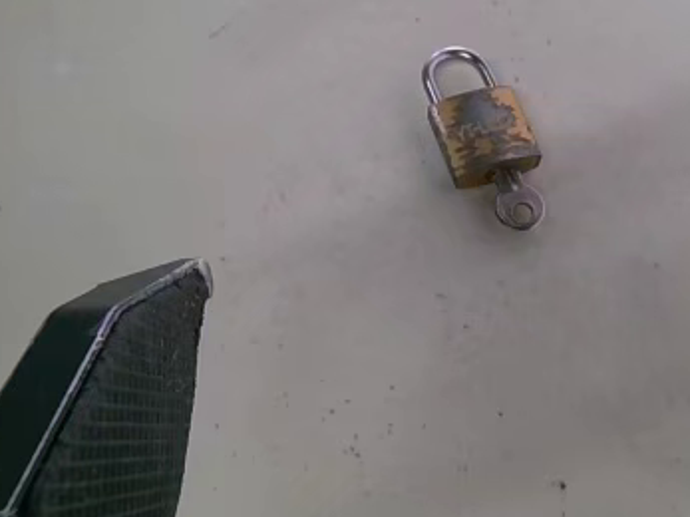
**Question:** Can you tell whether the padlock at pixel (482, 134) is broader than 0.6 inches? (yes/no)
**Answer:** yes

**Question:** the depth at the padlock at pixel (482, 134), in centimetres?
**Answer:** 20.2 centimetres

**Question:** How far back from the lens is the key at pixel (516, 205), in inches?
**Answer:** 7.9 inches

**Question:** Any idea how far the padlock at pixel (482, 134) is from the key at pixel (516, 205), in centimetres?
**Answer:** 2.1 centimetres

